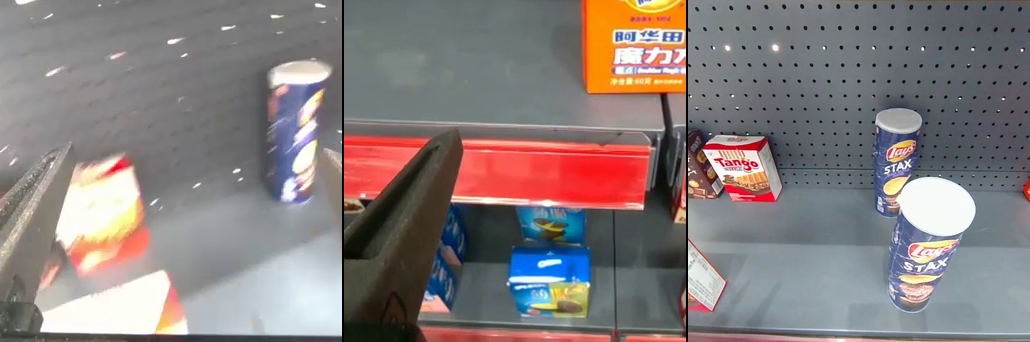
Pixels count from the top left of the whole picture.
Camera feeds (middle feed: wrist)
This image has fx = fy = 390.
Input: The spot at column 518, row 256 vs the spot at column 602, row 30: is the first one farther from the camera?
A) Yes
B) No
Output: A)
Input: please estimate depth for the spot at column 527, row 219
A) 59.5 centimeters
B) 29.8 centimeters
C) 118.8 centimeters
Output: A)
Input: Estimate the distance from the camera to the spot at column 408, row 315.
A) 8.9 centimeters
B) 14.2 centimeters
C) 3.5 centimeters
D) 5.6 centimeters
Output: A)
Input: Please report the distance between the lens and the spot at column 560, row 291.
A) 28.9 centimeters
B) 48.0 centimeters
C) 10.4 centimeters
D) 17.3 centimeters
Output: B)
